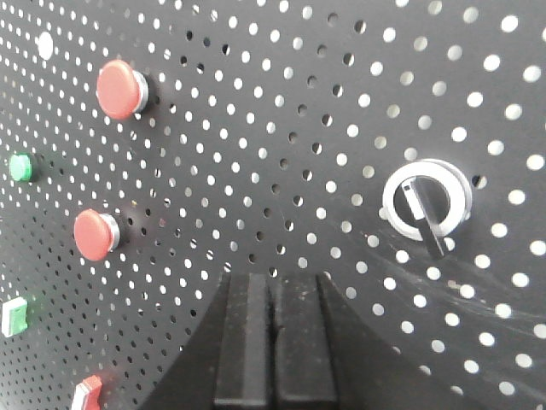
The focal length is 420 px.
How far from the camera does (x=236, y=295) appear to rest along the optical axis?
0.099 meters

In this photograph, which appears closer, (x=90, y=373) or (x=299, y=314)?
(x=299, y=314)

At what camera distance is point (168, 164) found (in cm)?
30.0

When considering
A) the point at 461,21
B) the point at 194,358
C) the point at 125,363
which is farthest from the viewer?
the point at 125,363

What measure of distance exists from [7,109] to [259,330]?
429 mm

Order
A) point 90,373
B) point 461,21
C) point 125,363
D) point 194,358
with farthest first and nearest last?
point 90,373
point 125,363
point 461,21
point 194,358

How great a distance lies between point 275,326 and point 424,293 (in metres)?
0.149

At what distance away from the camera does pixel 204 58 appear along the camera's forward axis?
0.270m

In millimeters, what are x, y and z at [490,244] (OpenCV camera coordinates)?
(99, 25, 194)

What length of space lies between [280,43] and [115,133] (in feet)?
0.520

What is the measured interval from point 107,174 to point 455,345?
0.907 feet

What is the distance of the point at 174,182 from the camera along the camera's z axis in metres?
0.302

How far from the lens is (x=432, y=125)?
0.659 ft

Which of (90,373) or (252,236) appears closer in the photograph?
(252,236)

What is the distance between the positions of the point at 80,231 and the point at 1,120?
18.3 centimetres

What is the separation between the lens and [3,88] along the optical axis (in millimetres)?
412

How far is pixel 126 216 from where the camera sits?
0.332 meters

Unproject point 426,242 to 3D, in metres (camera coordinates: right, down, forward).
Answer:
(0.067, 0.023, 0.185)

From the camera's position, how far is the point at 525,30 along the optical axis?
0.177m

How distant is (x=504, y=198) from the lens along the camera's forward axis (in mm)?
189

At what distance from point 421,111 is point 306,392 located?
166 millimetres

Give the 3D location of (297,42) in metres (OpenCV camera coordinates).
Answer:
(0.014, -0.082, 0.235)
